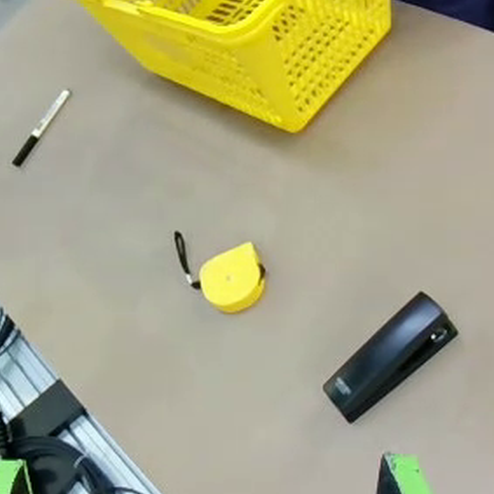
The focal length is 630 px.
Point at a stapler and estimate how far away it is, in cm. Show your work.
Pixel: (418, 329)
Edges: (335, 404), (443, 310)
Apparent size = √((443 − 335)² + (404 − 310)²) = 143 px
True size ≈ 11.2 cm
Distance = focal length × true size / apparent size = 630 × 11.2 / 143 = 49.3 cm
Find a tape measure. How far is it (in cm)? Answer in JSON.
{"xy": [233, 276], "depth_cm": 59.4}
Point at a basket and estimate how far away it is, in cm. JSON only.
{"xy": [274, 9], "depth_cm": 50.3}
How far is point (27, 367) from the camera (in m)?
0.873
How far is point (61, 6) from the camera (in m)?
1.040
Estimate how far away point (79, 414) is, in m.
0.795
